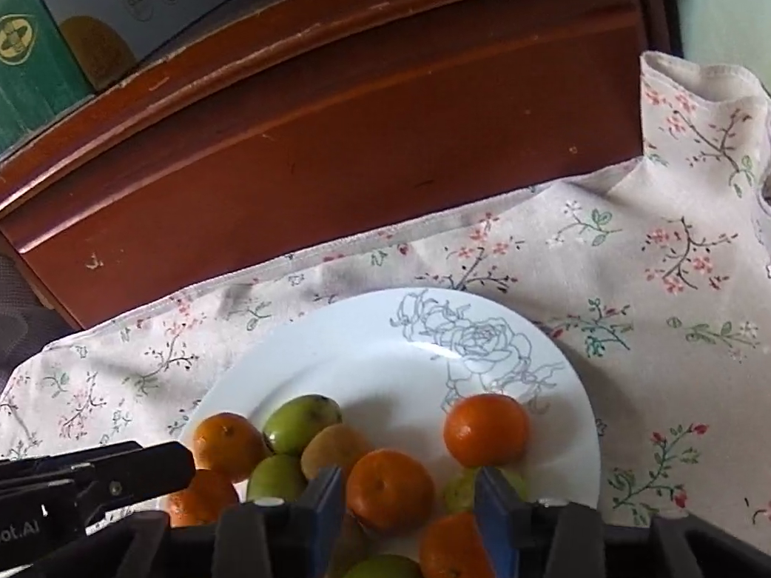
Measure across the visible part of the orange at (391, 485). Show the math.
Real size ≈ 3.4 cm
Endpoints: (391, 448), (391, 537)
Size in pixels = 537 - 448 = 89 px
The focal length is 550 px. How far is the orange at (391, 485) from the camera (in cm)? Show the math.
Distance from the camera = focal length × real size / size in pixels = 550 × 3.4 / 89 = 21.0 cm
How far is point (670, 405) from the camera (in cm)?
21.0
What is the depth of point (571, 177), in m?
0.299
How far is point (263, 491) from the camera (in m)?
0.218
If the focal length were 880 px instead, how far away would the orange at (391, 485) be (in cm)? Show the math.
Distance from the camera = focal length × real size / size in pixels = 880 × 3.4 / 89 = 33.6 cm
